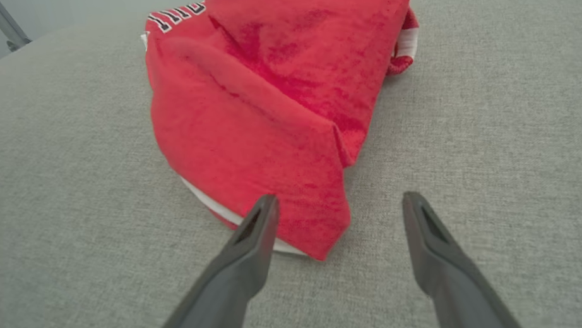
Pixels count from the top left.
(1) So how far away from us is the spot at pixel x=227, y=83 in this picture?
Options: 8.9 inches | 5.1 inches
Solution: 5.1 inches
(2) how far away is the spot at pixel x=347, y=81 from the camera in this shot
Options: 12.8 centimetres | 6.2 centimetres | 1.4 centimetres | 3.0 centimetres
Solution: 12.8 centimetres
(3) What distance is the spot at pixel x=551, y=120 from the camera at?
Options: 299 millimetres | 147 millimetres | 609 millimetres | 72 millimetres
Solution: 147 millimetres
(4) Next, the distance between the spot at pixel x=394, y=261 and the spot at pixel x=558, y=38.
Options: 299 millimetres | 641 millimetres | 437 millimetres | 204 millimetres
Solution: 204 millimetres
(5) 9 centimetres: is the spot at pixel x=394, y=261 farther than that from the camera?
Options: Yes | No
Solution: Yes
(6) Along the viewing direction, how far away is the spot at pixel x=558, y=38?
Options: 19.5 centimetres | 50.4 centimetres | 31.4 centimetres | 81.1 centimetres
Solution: 19.5 centimetres
